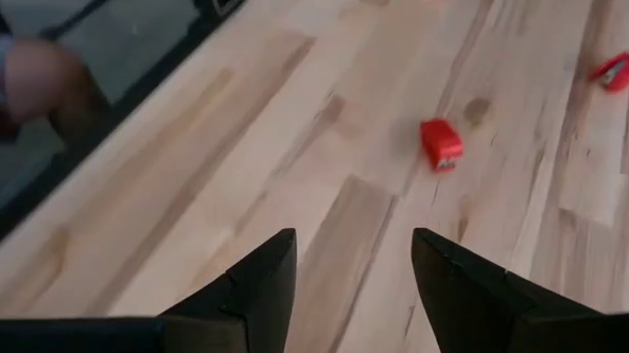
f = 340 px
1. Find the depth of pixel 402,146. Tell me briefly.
It's 26 cm away.
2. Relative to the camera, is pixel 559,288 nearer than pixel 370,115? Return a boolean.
true
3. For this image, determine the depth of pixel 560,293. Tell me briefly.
Around 20 cm.
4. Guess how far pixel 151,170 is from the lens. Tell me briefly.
26 cm.
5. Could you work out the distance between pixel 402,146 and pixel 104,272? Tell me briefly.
They're about 22 cm apart.
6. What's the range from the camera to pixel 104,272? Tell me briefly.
Close to 22 cm.
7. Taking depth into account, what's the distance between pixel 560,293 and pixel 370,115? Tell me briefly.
About 18 cm, straight-line.
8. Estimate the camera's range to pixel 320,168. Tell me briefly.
Around 25 cm.
